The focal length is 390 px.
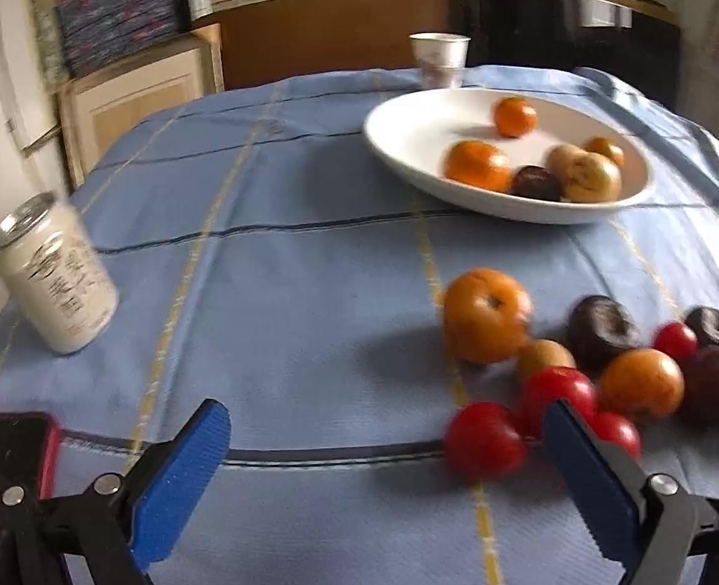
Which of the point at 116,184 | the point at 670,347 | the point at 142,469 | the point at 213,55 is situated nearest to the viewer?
the point at 142,469

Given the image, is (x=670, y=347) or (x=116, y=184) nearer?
(x=670, y=347)

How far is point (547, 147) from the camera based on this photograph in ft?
1.093

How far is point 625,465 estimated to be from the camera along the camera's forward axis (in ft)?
0.219

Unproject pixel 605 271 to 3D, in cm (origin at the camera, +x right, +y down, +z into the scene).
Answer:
(15.9, -1.4, 21.4)

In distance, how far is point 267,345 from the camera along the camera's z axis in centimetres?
19.6

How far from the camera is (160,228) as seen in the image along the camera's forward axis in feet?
0.938

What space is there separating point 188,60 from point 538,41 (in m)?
1.171

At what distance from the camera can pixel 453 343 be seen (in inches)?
6.65

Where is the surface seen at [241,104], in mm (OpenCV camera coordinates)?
(-179, -278, 508)

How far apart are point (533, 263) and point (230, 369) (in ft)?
0.614

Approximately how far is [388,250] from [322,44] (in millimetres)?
1174

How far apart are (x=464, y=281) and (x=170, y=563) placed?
18.1 cm

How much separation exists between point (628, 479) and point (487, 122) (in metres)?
0.389

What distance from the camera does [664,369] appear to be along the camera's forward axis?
12.4 centimetres

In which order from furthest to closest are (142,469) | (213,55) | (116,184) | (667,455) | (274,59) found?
(274,59) > (213,55) > (116,184) > (667,455) > (142,469)

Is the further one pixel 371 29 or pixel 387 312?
pixel 371 29

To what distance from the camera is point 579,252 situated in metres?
0.228

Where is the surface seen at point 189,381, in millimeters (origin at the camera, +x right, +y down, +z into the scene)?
(-89, 46, 184)

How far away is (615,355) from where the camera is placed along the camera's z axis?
0.154 meters

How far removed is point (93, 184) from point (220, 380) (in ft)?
1.105

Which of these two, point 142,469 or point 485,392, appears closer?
point 142,469

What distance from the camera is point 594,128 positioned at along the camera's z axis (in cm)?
32.2
